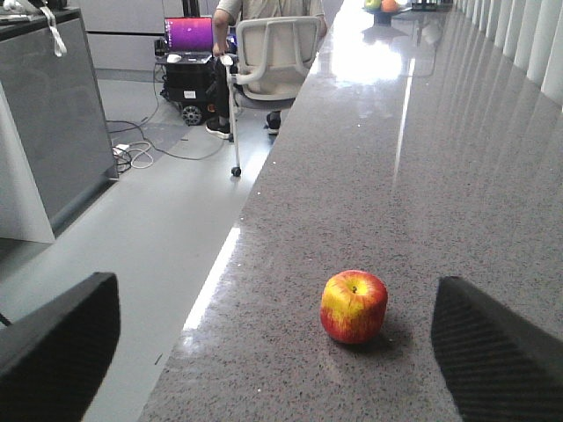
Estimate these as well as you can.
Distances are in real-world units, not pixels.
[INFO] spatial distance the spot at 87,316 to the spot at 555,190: 830 mm
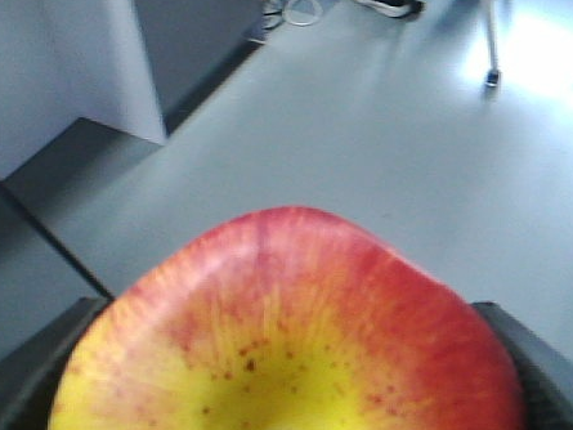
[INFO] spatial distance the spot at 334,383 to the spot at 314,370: 3 mm
